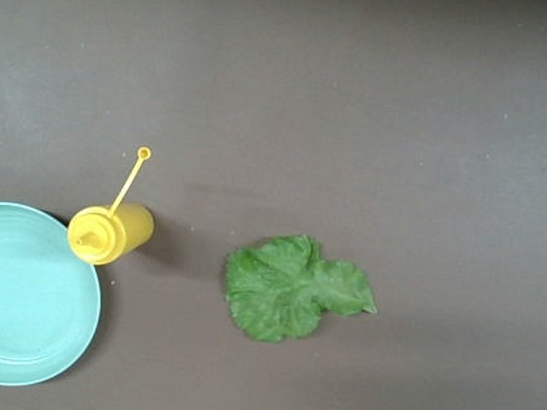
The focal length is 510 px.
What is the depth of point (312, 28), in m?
0.52
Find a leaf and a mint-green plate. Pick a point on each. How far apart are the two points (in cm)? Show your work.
Leaf: pixel (280, 283), depth: about 55.1 cm
Mint-green plate: pixel (7, 303), depth: about 55.3 cm
Gap across the image: about 30.0 cm
Depth gap = 55.3 - 55.1 = 0.2 cm
Straight-line distance = sqrt(gap across the image^2 + depth gap^2) = sqrt(30.0^2 + 0.2^2) = 30.0 cm
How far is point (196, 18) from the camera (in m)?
0.52
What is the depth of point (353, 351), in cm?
57.4
